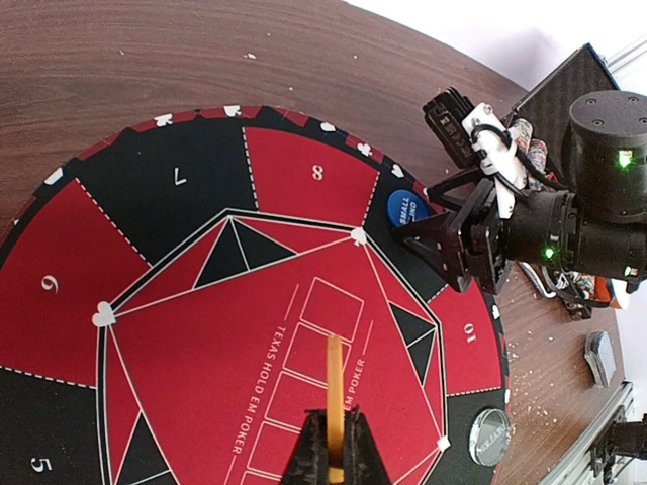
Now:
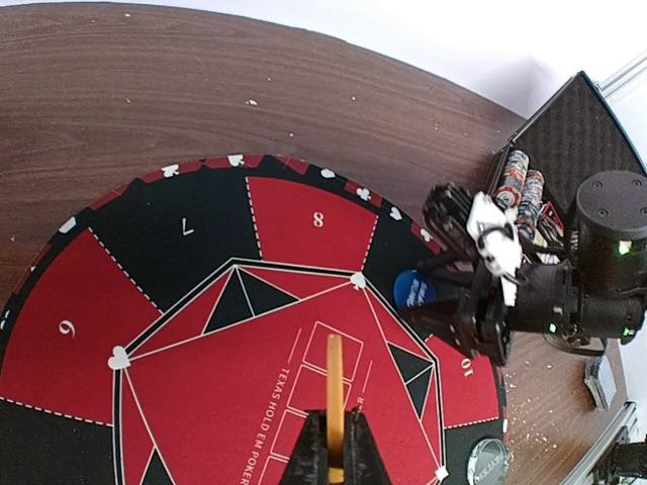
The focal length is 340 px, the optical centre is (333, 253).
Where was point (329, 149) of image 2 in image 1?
[329, 103]
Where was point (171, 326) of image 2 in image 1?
[160, 280]
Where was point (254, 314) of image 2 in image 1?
[248, 268]
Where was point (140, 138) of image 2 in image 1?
[132, 89]
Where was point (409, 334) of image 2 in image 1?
[411, 295]
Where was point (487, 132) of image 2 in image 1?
[490, 100]
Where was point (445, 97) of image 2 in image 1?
[448, 63]
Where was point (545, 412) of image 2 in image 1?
[546, 385]
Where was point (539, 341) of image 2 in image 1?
[541, 311]
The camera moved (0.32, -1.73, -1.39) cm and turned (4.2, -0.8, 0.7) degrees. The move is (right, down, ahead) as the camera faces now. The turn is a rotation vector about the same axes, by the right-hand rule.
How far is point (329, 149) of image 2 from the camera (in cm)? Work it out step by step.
Match in image 1: (329, 103)
Lens distortion: too large to triangulate
Depth by eye: about 34.4 cm
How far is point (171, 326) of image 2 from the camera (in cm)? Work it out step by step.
Match in image 1: (160, 280)
Lens distortion: too large to triangulate
Depth by eye: about 21.4 cm
